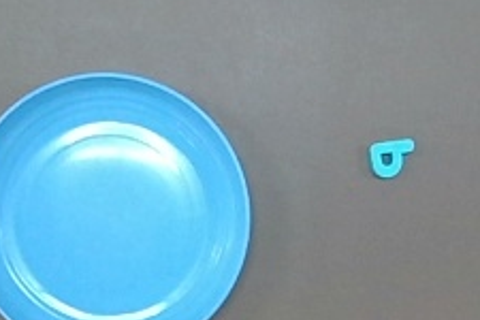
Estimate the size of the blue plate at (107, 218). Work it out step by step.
Real span ≈ 19.8 cm
Opposite edges: (4, 115), (208, 319)
Span in pixels = √((208 − 4)² + (319 − 115)²) = 288 px
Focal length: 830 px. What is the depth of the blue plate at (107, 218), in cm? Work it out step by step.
Depth = focal length × real span / span in pixels = 830 × 19.8 / 288 = 57.1 cm
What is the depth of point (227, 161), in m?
0.57
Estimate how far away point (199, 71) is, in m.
0.58
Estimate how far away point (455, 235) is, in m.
0.60
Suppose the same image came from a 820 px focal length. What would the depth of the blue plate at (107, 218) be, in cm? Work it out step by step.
Depth = focal length × real span / span in pixels = 820 × 19.8 / 288 = 56.4 cm
